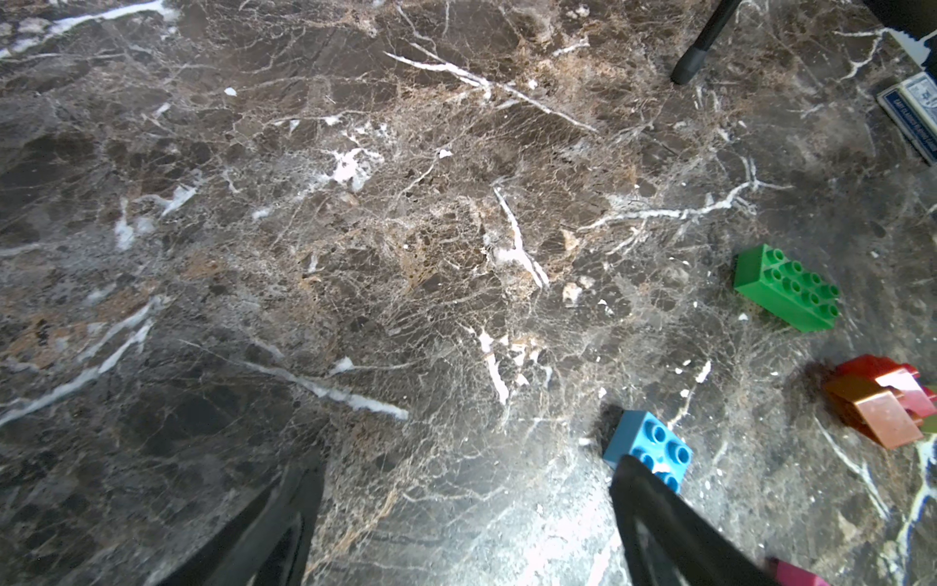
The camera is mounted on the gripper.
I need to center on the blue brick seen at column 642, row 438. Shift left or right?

right

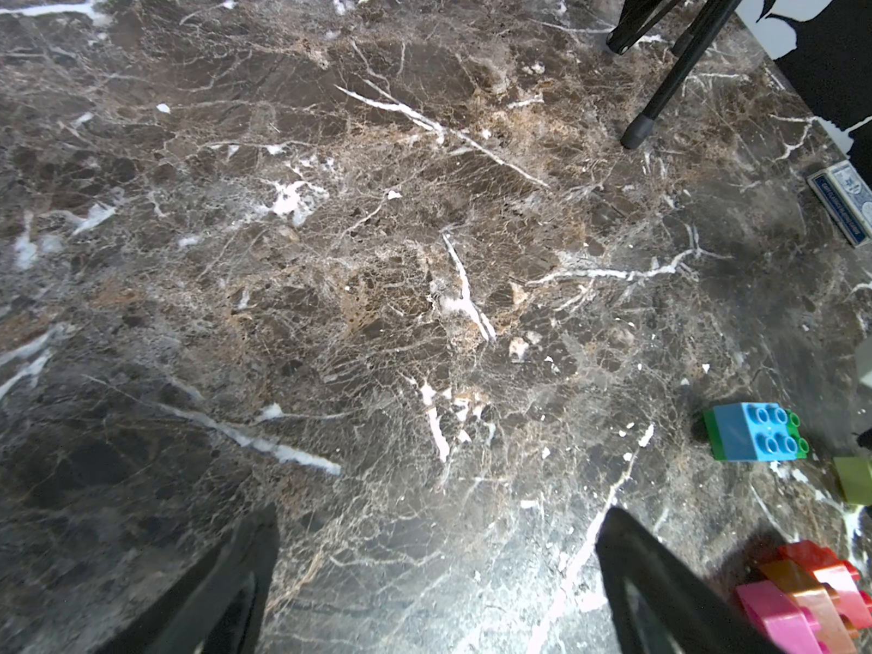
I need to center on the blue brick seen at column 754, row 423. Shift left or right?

right

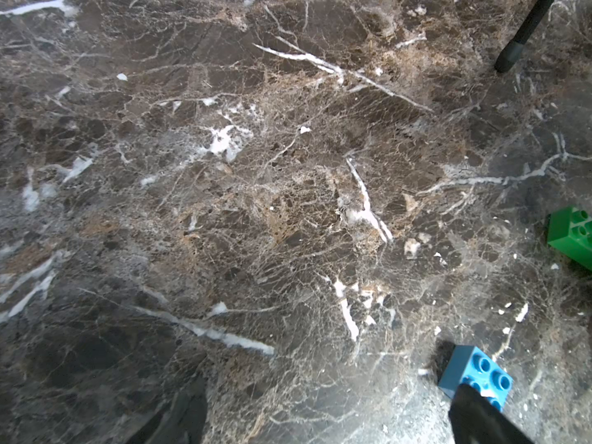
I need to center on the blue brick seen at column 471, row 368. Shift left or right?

right

